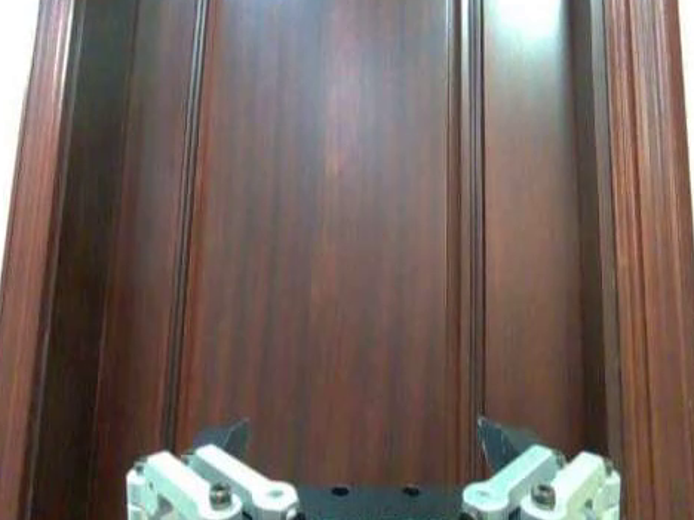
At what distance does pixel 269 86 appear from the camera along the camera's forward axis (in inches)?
28.00

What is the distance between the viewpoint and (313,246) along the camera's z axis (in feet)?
2.146

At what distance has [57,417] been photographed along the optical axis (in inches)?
24.94

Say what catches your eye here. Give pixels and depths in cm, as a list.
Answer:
- dark wooden door (335, 177): 66.2 cm

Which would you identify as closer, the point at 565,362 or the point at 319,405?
the point at 565,362

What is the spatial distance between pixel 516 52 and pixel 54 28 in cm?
63.8

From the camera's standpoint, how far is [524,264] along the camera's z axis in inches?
22.71

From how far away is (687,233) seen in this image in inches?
17.13

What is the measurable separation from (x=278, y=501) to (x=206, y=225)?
612 mm

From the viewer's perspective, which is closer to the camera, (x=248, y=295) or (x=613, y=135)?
(x=613, y=135)

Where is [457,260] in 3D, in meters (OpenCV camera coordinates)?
(0.137, 0.000, 0.601)

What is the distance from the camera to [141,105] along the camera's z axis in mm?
766

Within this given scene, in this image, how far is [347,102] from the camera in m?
0.675

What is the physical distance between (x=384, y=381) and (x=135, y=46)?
57.5 centimetres

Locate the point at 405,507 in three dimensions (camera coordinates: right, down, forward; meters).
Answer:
(0.016, 0.050, 0.129)

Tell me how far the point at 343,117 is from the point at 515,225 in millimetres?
255

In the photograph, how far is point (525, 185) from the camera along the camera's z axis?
0.591 meters

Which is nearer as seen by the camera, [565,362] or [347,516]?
[347,516]
